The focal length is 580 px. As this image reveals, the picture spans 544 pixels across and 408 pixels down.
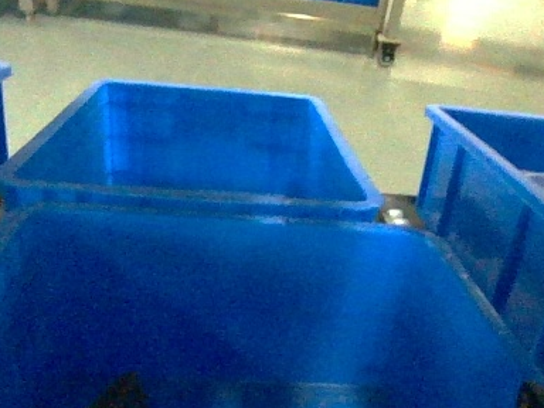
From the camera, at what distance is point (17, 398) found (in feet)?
1.247

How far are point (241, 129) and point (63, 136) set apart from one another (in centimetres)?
30.2

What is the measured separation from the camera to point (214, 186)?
2.930ft

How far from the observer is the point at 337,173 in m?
0.619

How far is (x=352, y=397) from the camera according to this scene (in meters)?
0.479

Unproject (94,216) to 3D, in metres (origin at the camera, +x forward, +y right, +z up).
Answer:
(0.424, -0.130, -0.010)

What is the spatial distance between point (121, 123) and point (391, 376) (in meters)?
0.564

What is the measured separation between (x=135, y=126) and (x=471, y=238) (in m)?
0.496

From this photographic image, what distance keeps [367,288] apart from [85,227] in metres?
0.223

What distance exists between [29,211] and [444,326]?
30.3 centimetres

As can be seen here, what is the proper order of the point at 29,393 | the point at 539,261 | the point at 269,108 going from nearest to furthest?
the point at 29,393 → the point at 539,261 → the point at 269,108

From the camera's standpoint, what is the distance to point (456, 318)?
1.221ft

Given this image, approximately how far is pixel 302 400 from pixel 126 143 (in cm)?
52.5

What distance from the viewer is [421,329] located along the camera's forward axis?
423mm

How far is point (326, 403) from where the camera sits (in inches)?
18.62

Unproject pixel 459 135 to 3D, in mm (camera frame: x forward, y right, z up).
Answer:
(748, 242, 88)

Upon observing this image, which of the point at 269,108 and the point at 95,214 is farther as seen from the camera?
the point at 269,108

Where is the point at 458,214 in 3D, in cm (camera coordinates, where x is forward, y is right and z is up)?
(76.4, 24.9, -1.5)

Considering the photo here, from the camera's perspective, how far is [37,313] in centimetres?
42.0

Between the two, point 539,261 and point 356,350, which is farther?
point 539,261

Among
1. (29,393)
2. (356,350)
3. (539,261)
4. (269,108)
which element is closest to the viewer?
(29,393)

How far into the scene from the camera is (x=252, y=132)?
86.9cm
